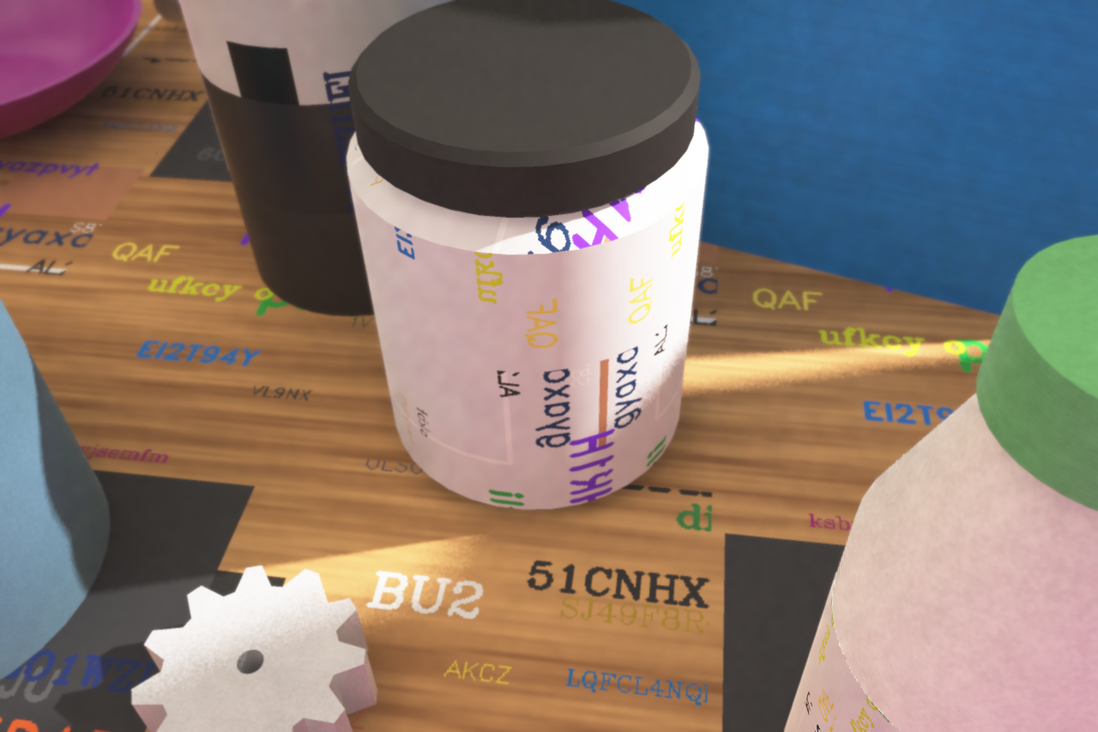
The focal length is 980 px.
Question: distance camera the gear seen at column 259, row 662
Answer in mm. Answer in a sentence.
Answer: The gear seen at column 259, row 662 sits about 214 mm away.

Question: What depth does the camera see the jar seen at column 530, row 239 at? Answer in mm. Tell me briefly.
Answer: Estimated at 193 mm.

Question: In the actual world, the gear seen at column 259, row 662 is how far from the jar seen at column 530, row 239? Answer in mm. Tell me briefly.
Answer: Around 110 mm, point to point.

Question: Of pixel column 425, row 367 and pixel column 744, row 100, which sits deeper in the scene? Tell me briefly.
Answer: Pixel column 744, row 100, by depth.

